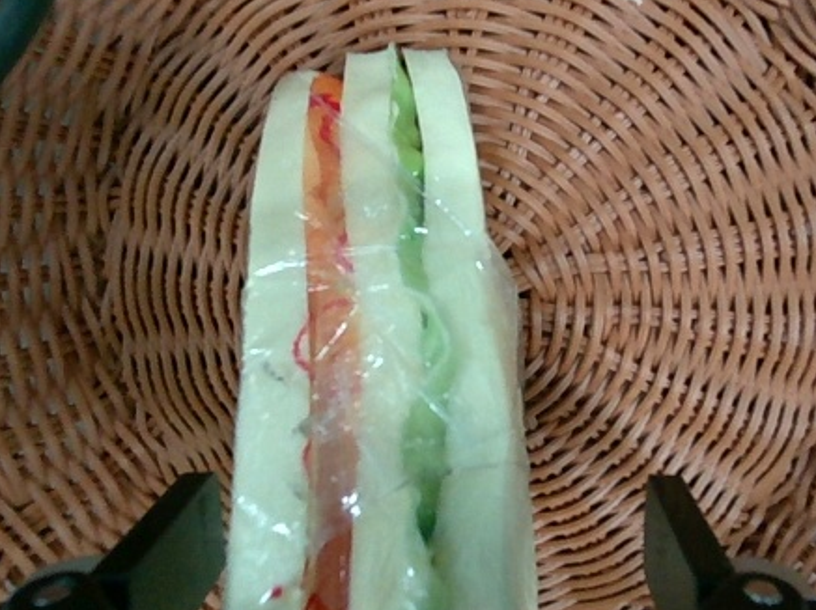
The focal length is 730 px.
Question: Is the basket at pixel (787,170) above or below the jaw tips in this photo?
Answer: above

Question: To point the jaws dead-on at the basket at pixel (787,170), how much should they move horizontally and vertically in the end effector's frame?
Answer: 3.5 inches to the right, then 2.7 inches up

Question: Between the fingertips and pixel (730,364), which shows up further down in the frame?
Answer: the fingertips

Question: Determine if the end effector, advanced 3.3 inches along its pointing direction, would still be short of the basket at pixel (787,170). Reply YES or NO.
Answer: NO

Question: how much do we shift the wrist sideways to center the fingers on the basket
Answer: 3.5 inches to the right

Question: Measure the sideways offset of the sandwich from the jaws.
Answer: 0.3 inches to the left

